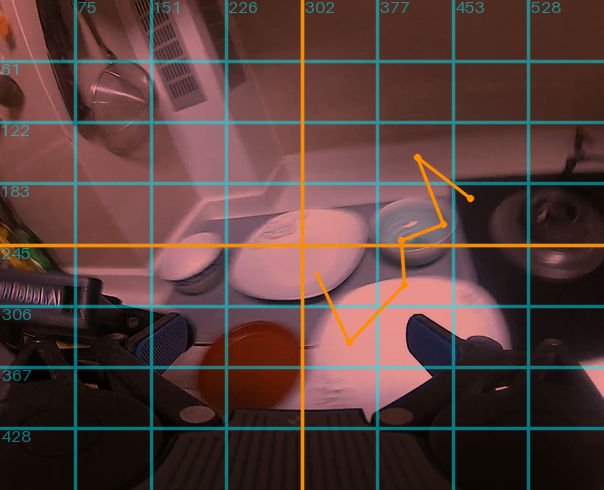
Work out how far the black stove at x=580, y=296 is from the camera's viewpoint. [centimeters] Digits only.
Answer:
31.9
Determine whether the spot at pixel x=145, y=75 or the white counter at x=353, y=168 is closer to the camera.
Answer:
spot at pixel x=145, y=75
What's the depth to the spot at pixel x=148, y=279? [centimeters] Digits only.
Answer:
55.9
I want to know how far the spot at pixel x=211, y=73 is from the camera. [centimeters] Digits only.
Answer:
51.5
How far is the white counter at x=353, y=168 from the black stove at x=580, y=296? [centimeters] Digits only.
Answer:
51.6
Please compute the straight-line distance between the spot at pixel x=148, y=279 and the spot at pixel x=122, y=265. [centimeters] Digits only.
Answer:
7.2
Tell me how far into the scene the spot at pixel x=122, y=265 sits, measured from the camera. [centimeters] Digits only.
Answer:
57.6
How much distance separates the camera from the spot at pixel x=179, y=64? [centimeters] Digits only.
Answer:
51.3
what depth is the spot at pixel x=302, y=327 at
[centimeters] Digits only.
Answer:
43.5
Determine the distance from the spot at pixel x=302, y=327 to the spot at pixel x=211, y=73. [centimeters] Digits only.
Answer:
44.0
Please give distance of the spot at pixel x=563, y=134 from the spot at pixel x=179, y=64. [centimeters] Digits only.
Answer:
76.6
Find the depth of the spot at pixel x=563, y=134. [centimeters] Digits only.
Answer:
51.8
